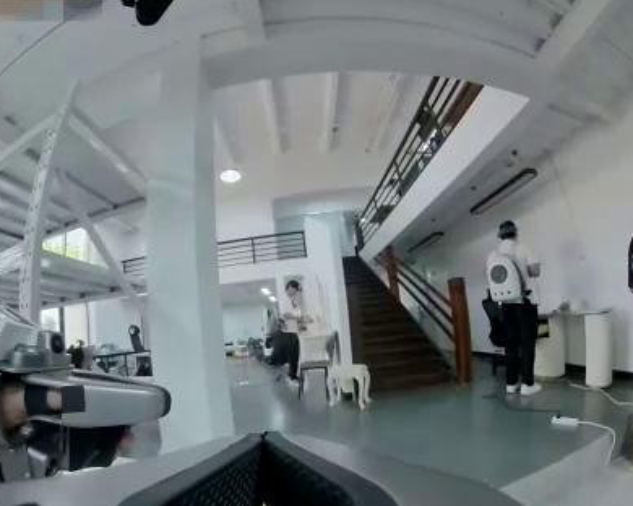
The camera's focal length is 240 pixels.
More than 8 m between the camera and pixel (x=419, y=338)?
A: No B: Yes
A
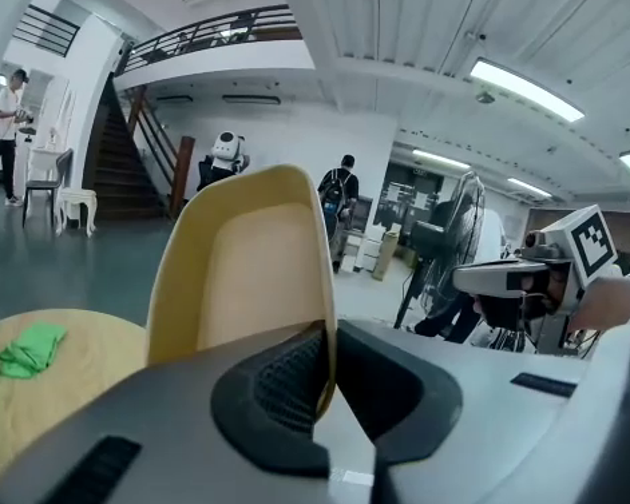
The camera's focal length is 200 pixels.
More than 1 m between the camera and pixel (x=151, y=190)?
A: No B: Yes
B
